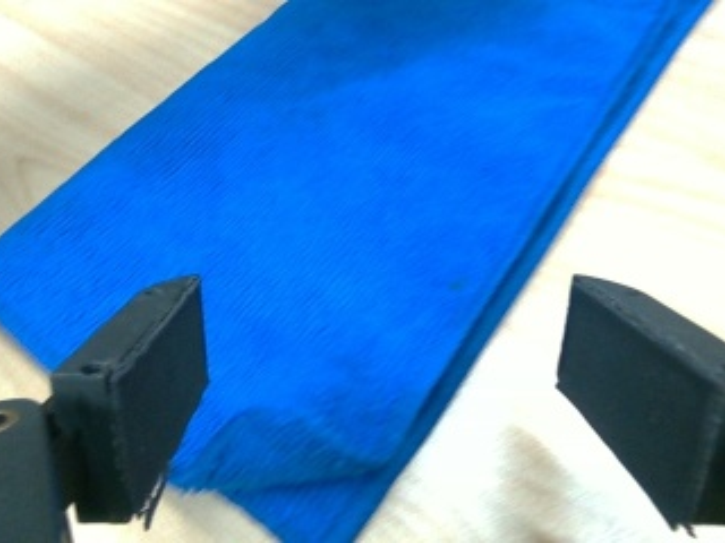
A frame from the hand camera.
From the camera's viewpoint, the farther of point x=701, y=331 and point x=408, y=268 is point x=408, y=268.
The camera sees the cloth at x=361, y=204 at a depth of 16.6 cm.
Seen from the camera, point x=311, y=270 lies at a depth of 15.5 cm.
